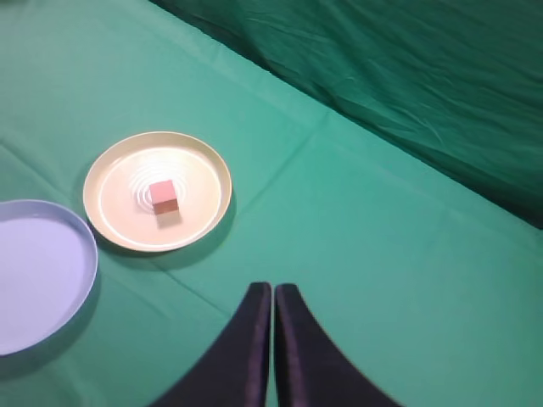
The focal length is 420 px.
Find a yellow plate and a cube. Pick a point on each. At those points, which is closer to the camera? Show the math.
Yellow plate: at (146, 158), depth ≈ 59.1 cm
Cube: at (163, 191), depth ≈ 53.1 cm
Comparison: 53.1 < 59.1
Closer to the camera: cube
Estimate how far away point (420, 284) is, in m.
0.533
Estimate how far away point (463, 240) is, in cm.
57.3
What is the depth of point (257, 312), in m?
0.096
